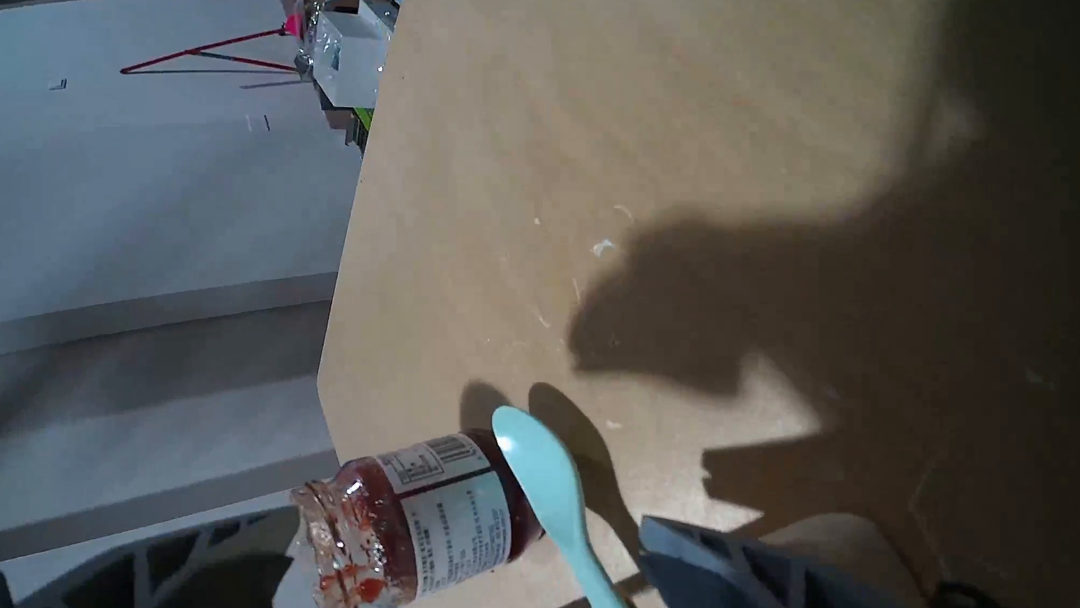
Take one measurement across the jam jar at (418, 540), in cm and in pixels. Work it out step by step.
Real size ≈ 5.1 cm
Opposite edges: (383, 454), (438, 589)
Size in pixels = √((438 − 383)² + (589 − 454)²) = 146 px
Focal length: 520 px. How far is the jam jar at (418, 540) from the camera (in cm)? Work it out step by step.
Distance = focal length × real size ÷ size in pixels = 520 × 5.1 ÷ 146 = 18.2 cm
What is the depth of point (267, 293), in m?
1.972
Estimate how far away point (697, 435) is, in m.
0.138
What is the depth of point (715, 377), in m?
0.129
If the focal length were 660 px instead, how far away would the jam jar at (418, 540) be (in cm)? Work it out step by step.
Distance = focal length × real size ÷ size in pixels = 660 × 5.1 ÷ 146 = 23.1 cm
